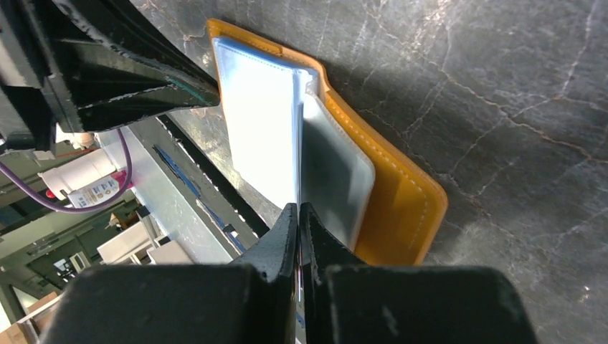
I need to know if the surface at (168, 199) is closer than 30 centimetres to the camera. (Y/N) -> N.
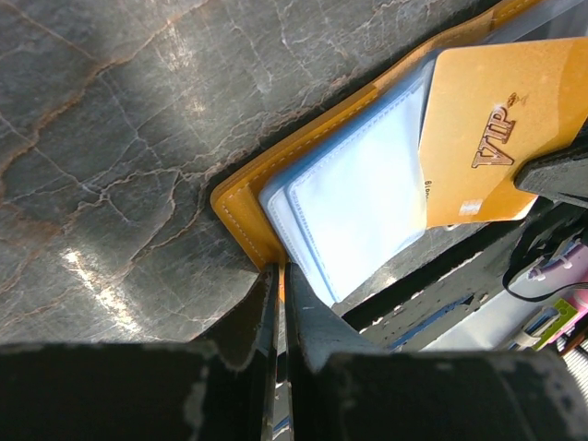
I need to know if the surface at (385, 26) is closer than 20 centimetres to the camera. (Y/N) -> Y.
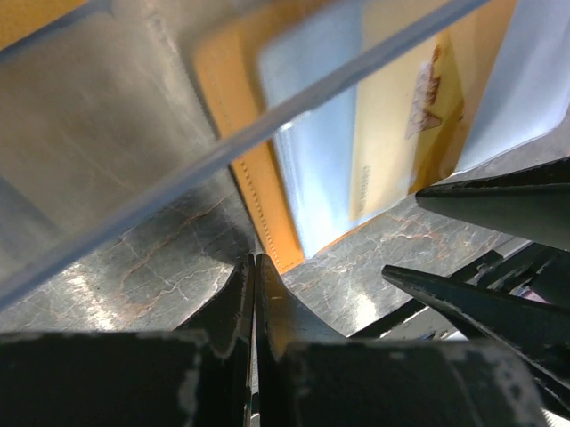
I need to know if the surface at (98, 116) is closer than 6.6 centimetres to the camera. (Y/N) -> N.
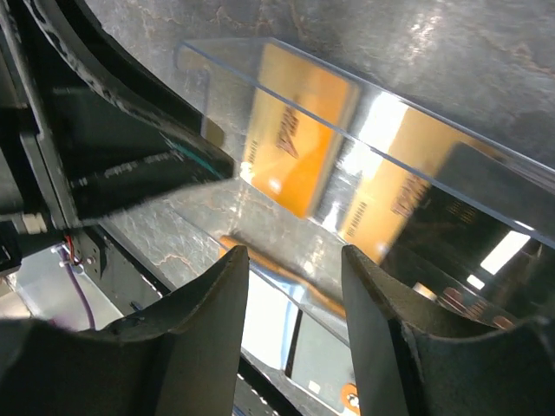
I need to know if the surface at (296, 69) is closer than 30 centimetres to the camera. (Y/N) -> Y.
